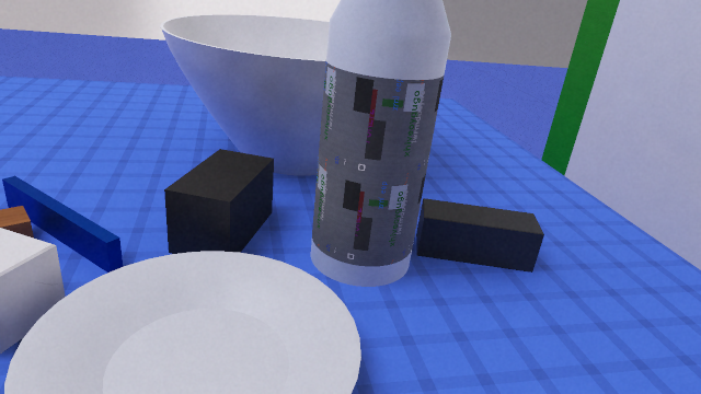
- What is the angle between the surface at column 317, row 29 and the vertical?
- 19 degrees
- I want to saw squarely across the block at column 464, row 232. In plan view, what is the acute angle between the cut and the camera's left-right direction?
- 87 degrees
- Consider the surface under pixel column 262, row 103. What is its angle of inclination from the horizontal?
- 60 degrees
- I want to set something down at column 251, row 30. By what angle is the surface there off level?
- 68 degrees
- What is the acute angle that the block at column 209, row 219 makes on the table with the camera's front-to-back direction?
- 9 degrees
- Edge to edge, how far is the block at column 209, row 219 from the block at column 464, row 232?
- 111 mm
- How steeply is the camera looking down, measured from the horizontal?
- 25 degrees
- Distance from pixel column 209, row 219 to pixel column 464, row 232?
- 166 mm
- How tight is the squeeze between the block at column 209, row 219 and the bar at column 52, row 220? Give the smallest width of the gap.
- 29 mm
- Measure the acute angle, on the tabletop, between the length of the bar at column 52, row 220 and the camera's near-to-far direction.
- 59 degrees
